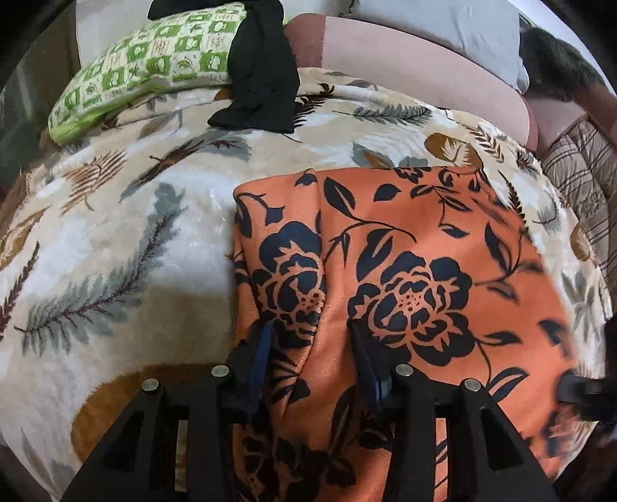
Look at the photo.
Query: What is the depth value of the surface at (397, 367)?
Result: About 76 millimeters.
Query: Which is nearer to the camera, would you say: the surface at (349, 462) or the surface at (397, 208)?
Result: The surface at (349, 462), by the look of it.
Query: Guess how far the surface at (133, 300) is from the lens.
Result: Maybe 132 millimeters.
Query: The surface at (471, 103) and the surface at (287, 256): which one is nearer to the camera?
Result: Pretty sure it's the surface at (287, 256).
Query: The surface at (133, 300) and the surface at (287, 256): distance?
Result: approx 117 millimeters
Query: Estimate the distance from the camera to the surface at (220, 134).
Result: 250 millimeters.
